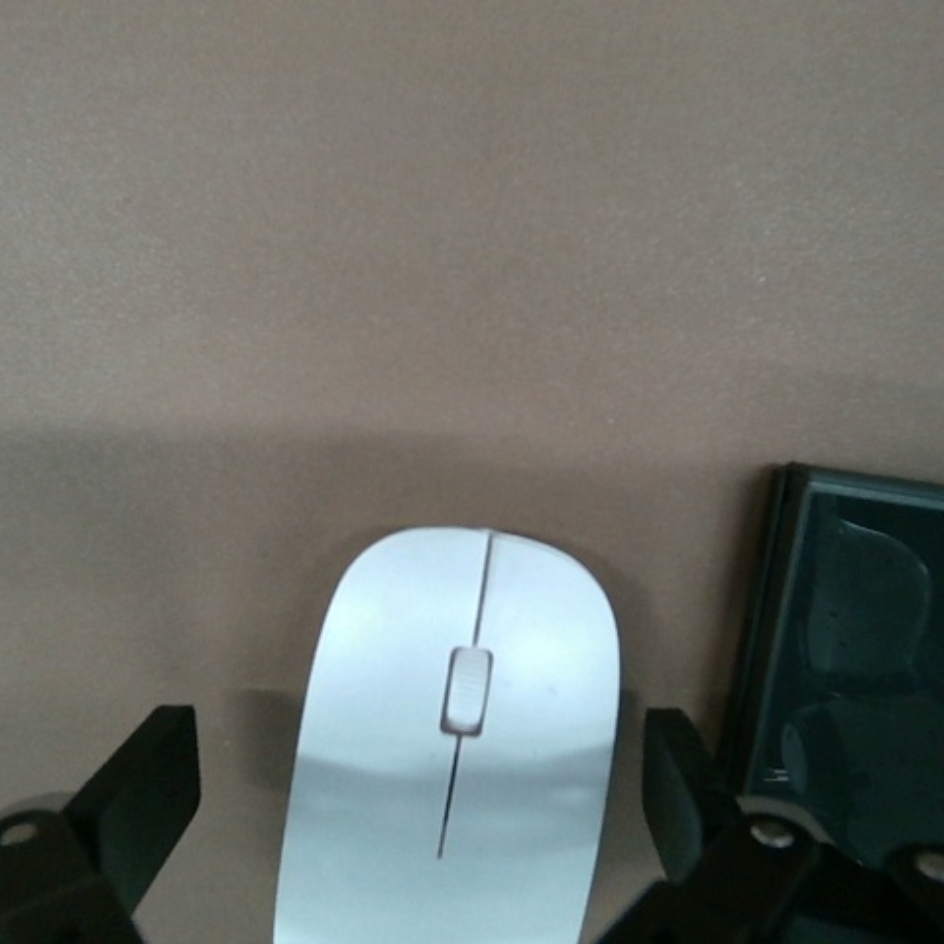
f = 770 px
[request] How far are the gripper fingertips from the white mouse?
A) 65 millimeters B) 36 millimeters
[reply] B
